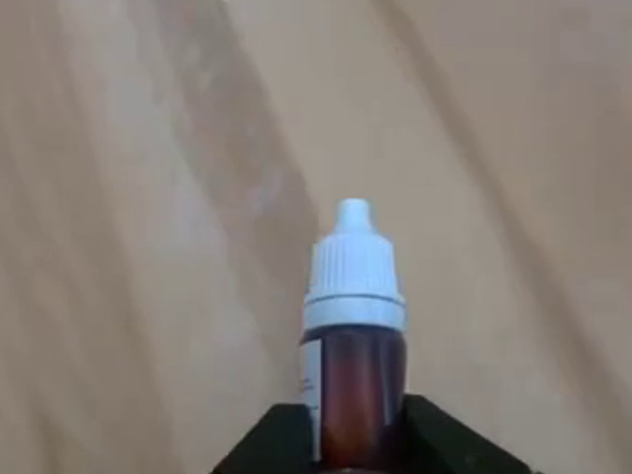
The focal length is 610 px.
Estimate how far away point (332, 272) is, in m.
0.10
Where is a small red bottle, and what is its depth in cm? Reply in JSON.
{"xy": [353, 342], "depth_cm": 9.5}
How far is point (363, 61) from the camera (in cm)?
16.5
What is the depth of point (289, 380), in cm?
12.8
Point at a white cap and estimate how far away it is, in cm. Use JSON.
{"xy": [353, 295], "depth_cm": 9.8}
